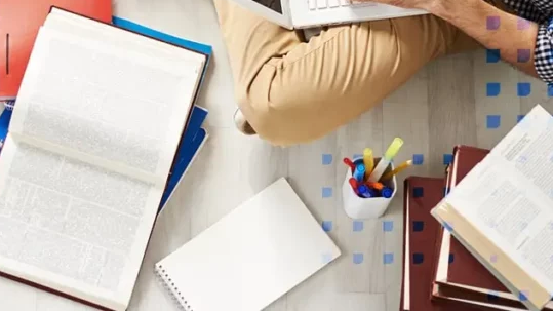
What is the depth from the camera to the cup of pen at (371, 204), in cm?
151.5
